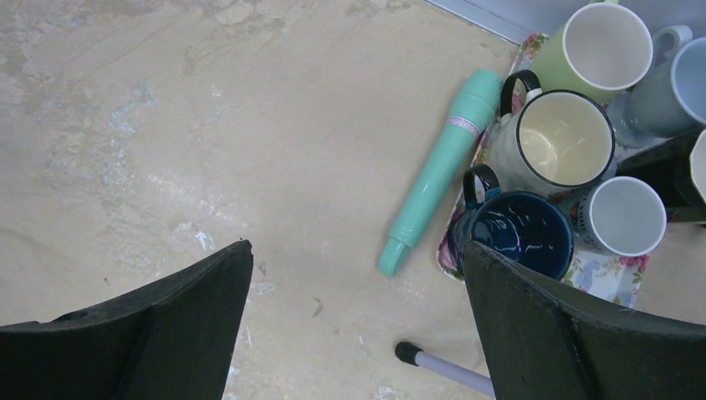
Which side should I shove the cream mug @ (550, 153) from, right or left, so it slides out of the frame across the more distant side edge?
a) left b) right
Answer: b) right
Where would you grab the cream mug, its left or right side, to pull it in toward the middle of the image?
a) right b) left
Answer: b) left
